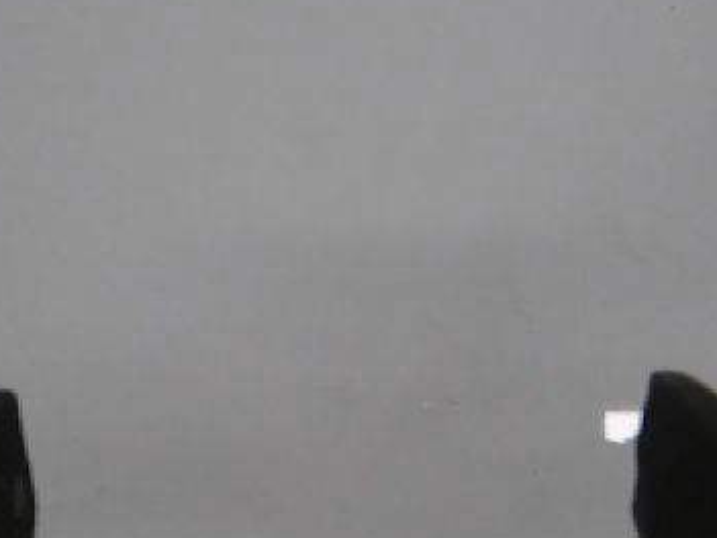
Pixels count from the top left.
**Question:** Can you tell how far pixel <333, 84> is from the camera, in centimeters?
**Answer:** 32.0 cm

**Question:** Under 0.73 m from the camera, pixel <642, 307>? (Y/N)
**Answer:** Y

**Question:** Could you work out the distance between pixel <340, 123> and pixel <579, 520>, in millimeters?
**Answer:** 142 mm

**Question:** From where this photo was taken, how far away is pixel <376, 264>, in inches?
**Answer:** 12.5 in

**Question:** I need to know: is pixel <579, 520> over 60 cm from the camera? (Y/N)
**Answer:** N

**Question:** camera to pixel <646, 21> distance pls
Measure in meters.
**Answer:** 0.309 m

